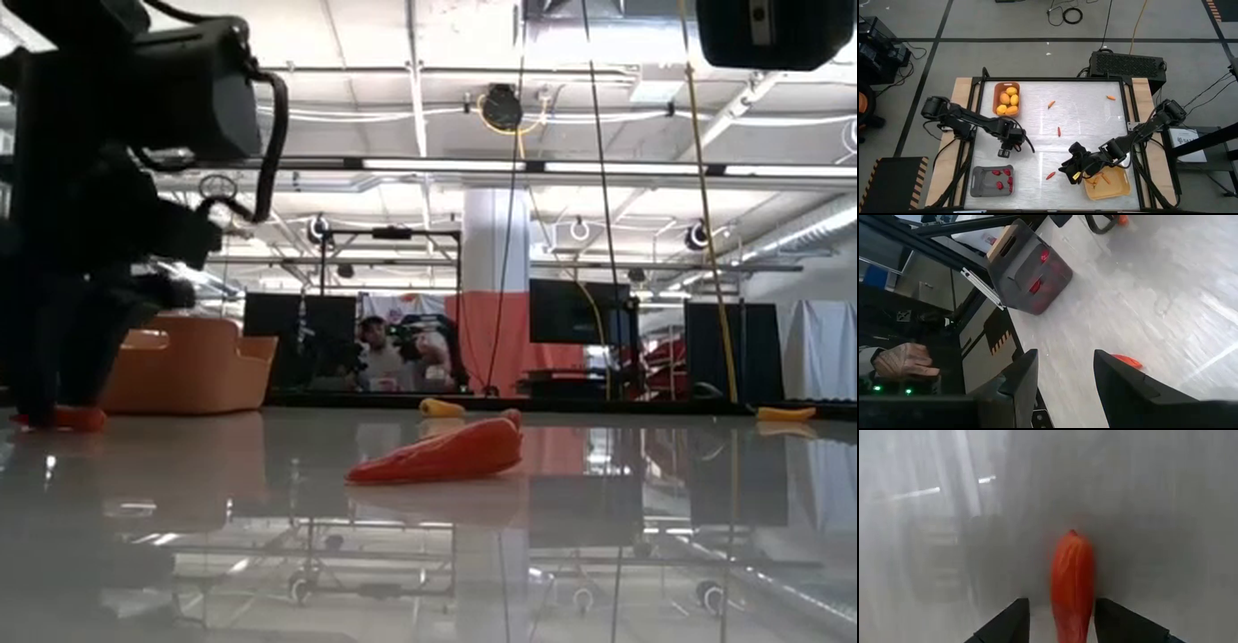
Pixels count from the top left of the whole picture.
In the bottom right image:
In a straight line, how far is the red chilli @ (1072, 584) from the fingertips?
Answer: 0.019 metres.
